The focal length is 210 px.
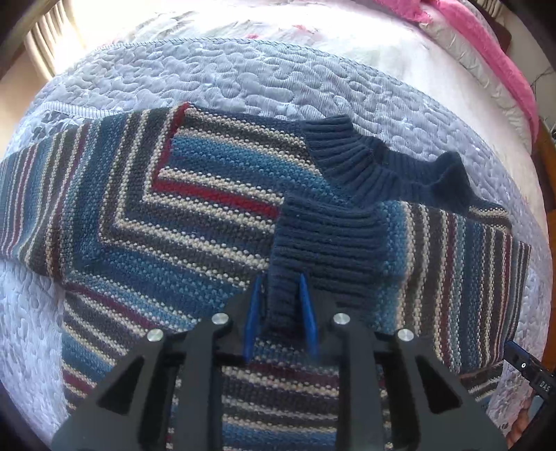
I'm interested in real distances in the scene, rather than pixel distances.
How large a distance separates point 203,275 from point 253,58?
23.5 centimetres

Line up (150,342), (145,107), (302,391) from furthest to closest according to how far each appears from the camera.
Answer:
1. (145,107)
2. (302,391)
3. (150,342)

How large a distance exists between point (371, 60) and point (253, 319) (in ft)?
1.065

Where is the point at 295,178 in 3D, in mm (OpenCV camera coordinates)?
(12, -37, 155)

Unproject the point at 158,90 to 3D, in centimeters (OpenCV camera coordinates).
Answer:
(-14.2, -16.3, 18.2)

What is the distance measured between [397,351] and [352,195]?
0.119m

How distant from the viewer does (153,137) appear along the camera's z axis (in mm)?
154

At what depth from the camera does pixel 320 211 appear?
0.456ft

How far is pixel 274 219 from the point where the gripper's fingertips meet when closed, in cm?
4.3

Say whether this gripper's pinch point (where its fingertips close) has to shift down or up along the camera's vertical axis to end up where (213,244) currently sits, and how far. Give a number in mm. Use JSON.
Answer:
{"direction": "up", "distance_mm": 24}

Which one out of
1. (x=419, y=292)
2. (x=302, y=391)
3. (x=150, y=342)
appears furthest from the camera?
(x=419, y=292)

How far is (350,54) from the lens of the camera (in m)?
0.202

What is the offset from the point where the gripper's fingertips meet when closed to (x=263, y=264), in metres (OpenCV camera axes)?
(-0.010, -0.012, 0.006)

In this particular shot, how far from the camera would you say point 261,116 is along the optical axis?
16.8 cm

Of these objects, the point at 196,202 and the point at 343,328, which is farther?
the point at 196,202

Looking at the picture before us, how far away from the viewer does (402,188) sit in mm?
158

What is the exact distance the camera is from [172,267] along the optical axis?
132 mm

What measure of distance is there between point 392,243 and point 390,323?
0.184ft

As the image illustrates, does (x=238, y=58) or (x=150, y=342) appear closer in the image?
(x=150, y=342)

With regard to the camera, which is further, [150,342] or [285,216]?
[285,216]

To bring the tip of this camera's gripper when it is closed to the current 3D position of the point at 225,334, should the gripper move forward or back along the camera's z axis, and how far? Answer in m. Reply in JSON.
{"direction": "back", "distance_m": 0.057}

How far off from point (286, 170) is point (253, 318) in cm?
11.0

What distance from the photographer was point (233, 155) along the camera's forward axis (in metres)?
0.157

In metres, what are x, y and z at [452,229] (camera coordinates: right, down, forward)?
(0.151, 0.001, 0.141)

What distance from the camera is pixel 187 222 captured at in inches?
5.55

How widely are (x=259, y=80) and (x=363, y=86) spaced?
0.390ft

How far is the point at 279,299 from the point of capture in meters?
0.123
